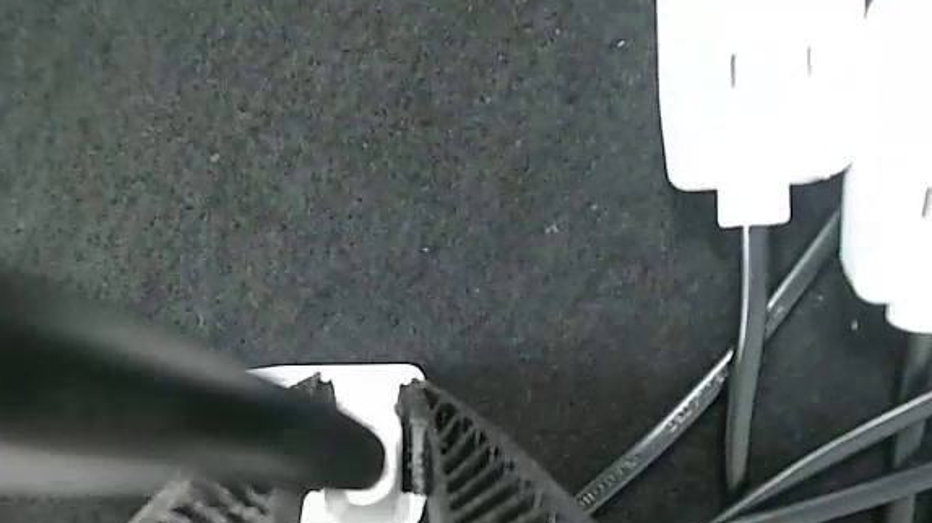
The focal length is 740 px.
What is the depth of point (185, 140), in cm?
14.2
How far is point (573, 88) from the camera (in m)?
0.130
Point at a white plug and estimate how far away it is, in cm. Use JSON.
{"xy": [759, 12], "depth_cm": 10.7}
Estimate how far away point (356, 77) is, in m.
0.135
